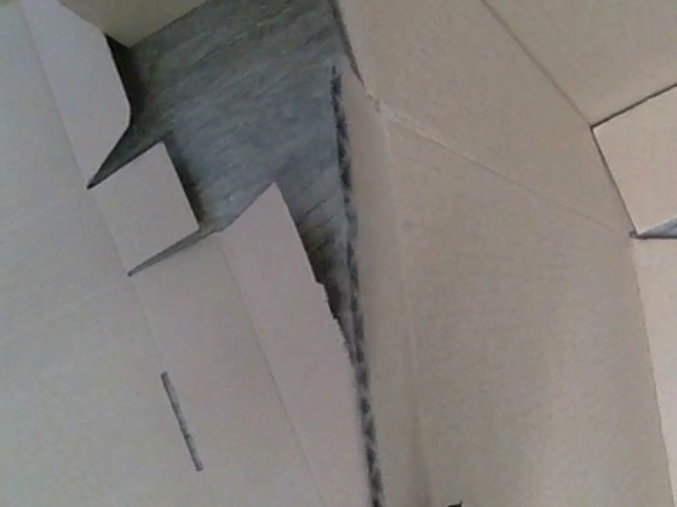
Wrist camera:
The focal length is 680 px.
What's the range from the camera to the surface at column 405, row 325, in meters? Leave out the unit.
0.098
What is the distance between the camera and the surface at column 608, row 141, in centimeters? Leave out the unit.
31.9
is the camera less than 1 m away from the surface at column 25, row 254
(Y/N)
Y
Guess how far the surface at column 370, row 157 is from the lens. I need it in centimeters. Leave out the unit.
10.3
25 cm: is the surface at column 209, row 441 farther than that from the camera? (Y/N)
Y
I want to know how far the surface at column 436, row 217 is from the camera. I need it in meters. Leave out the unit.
0.118
